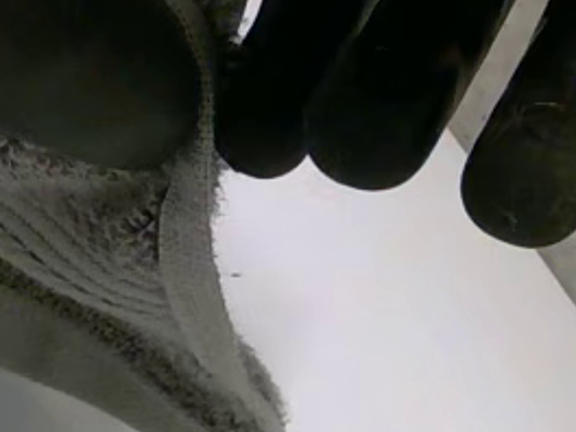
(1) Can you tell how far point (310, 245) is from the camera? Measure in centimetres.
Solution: 36.4cm
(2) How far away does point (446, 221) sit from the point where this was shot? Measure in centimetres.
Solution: 50.6cm
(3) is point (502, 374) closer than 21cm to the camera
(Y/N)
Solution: N
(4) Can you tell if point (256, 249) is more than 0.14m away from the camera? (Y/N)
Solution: Y
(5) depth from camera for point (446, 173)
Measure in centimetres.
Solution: 55.6cm
